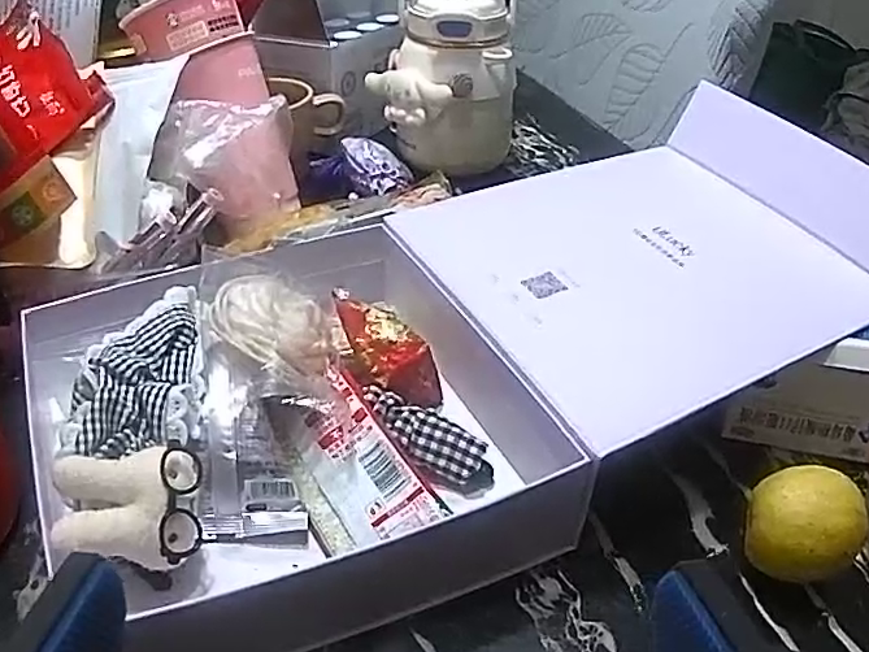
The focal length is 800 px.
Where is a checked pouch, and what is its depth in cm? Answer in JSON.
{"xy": [438, 439], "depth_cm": 38.1}
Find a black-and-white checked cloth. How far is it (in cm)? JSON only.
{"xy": [133, 381], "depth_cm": 35.4}
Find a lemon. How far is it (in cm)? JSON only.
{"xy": [808, 524], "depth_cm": 30.3}
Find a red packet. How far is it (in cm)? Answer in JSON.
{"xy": [386, 348], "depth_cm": 40.8}
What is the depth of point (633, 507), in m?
0.37
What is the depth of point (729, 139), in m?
0.49
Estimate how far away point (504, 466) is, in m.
0.39
